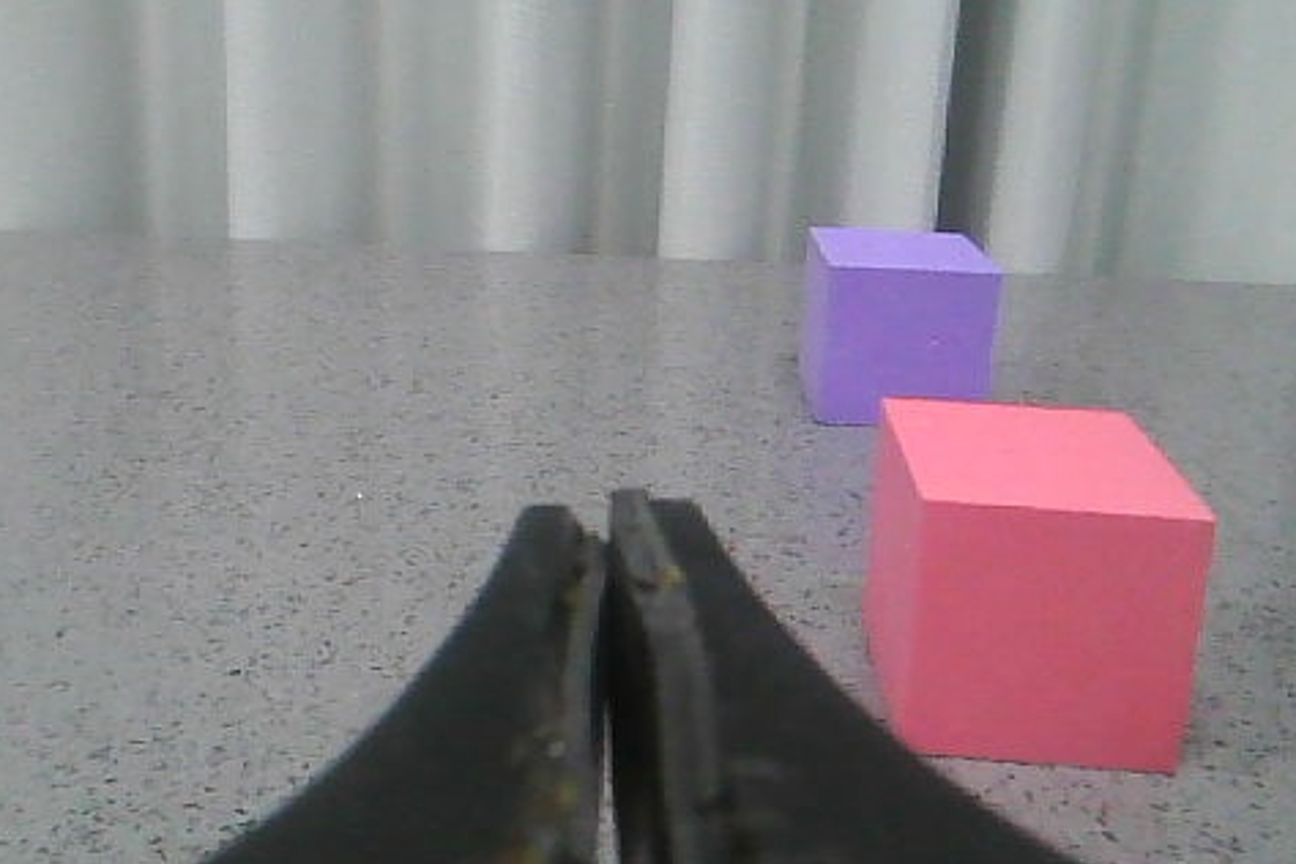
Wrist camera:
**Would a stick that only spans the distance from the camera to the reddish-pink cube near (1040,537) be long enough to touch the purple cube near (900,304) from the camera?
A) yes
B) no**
B)

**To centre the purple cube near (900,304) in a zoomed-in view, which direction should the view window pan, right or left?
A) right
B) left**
A)

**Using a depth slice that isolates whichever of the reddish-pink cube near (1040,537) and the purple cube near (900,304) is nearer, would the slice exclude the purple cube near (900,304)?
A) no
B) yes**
B)

